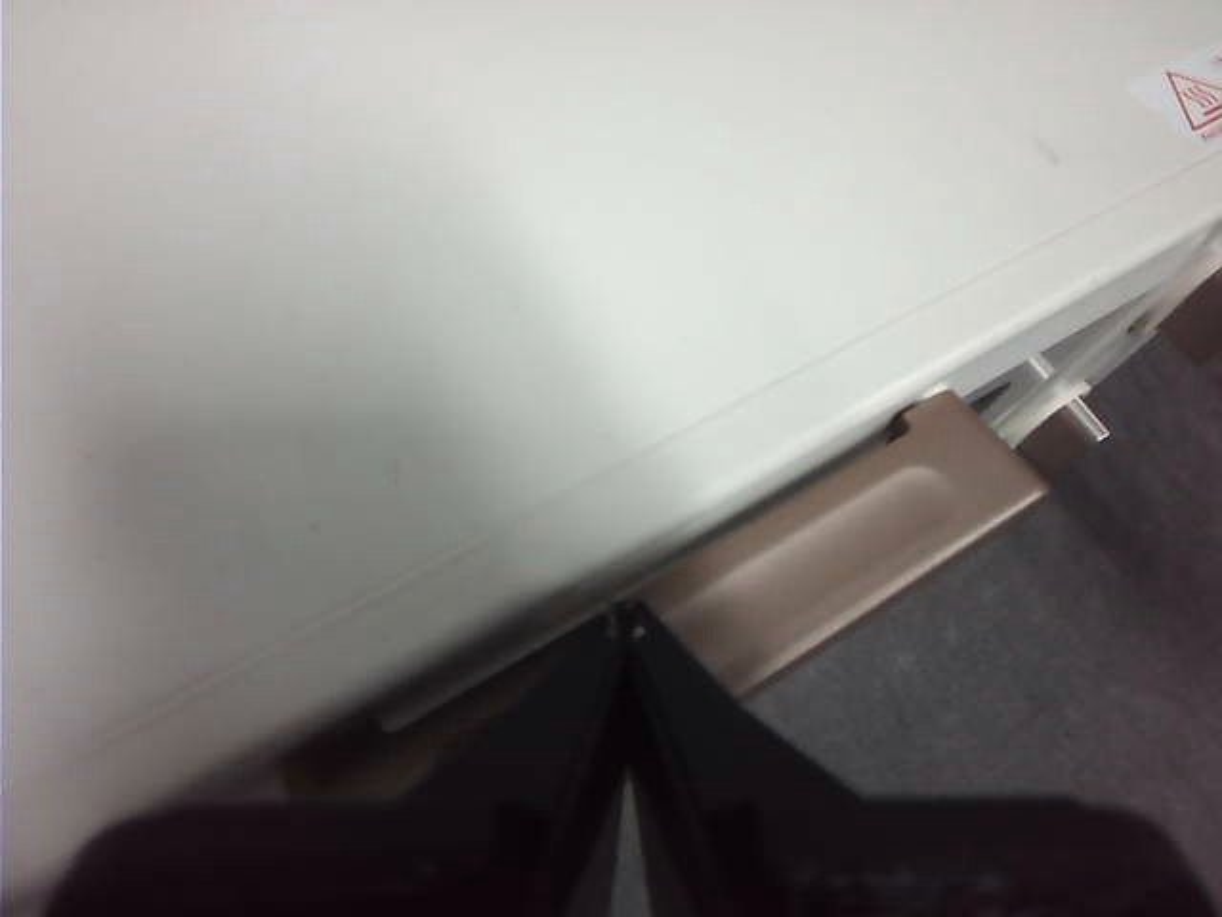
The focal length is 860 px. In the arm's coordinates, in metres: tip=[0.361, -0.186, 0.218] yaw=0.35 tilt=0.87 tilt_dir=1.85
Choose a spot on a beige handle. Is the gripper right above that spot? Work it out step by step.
Beige handle: pixel (795, 574)
Where the gripper would land: (630, 673)
Error right in the image: about 0.029 m
Error up in the image: about 0.020 m
Image right, in the arm's axes = (cos(yaw), sin(yaw)) = (cos(0.35), sin(0.35)) = (0.939, 0.343)
Image up, in the arm's axes = (-sin(yaw), cos(yaw)) = (-0.343, 0.939)
Move = error right * image right + error up * image up = 0.029 * (0.939, 0.343) + 0.020 * (-0.343, 0.939) = (0.020, 0.029) m
New position = tip + move = (0.361, -0.186) + (0.020, 0.029) = (0.381, -0.157) m
Length of the move = sqrt(0.020^2 + 0.029^2) = 0.035 m
Lined up (within 0.02 m)? 0.035 >= 0.02, so no
